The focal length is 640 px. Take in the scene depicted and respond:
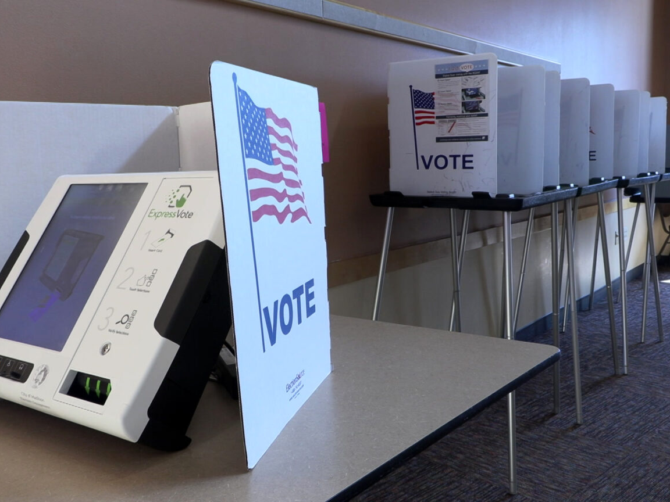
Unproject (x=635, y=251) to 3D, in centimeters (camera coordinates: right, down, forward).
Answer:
(242, 1, 502)

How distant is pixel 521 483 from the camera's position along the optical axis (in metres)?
1.96

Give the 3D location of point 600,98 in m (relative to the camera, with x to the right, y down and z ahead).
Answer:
(1.14, -0.66, 2.70)

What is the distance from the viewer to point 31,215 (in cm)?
98

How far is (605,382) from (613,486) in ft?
3.20

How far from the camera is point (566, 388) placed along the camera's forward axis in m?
2.73

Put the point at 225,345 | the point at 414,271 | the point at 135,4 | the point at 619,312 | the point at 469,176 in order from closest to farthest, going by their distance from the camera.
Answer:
the point at 225,345 → the point at 135,4 → the point at 469,176 → the point at 414,271 → the point at 619,312

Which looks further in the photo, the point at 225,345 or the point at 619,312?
the point at 619,312

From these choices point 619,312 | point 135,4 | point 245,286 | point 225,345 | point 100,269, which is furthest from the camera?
point 619,312

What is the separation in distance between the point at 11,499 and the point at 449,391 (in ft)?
1.74

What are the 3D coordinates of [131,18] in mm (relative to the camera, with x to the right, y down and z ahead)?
(-493, -563, 1569)

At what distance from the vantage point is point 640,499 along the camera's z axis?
6.05 feet

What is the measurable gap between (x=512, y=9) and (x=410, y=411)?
2.83 meters

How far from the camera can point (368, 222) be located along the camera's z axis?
2.37 m

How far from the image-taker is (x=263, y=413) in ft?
2.22

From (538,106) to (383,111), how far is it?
2.01 feet

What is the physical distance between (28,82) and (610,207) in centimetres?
397

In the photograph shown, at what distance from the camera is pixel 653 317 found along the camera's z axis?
3894 millimetres

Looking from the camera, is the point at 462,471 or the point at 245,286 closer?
the point at 245,286

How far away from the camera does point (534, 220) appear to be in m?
3.43

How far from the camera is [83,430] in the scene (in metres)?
0.79

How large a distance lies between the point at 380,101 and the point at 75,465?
75.3 inches

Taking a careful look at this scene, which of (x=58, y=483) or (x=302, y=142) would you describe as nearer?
(x=58, y=483)
